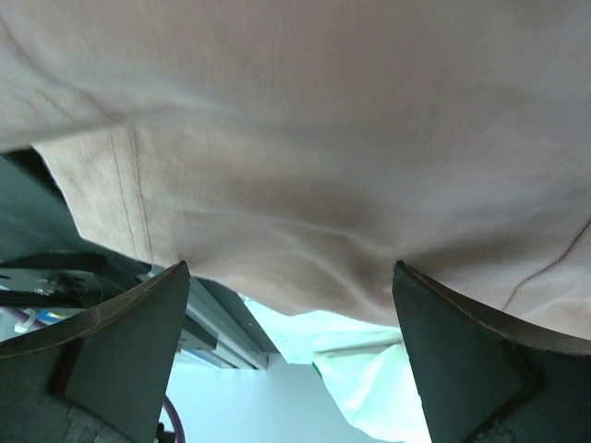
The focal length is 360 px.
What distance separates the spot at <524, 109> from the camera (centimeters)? 7.7
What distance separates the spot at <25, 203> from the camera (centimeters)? 13.0
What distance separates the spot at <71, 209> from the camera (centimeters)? 12.1
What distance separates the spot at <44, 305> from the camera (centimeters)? 23.6
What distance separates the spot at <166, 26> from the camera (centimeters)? 6.7
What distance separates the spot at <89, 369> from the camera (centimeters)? 7.7
